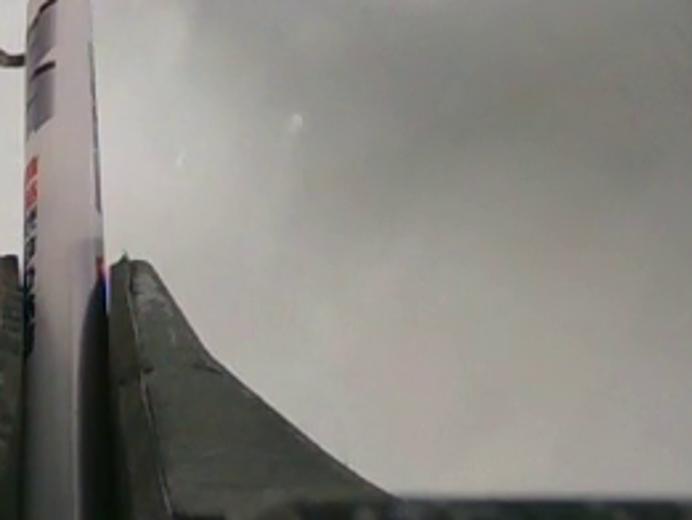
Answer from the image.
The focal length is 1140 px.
1. What's the range from the camera to point <178, 202> (centimeters)?
Roughly 22.1 centimeters.
2. Who's closer to the camera, point <263, 351> or point <322, 102>?
The nearer one is point <322, 102>.
3. Is point <444, 107> less than 10 centimeters from the camera?
Nope.
4. Please verify whether the lens is less than 42 centimeters from point <640, 123>.
Yep.
5. Let me check the distance from point <640, 123> to point <72, 139>. I need it in centimeters.
10.1 centimeters or so.
6. am i right that point <184, 330> is further from camera than point <72, 139>
Nope.
7. Point <184, 330> to point <178, 202>, how far (centimeters)?
10.9 centimeters or so.
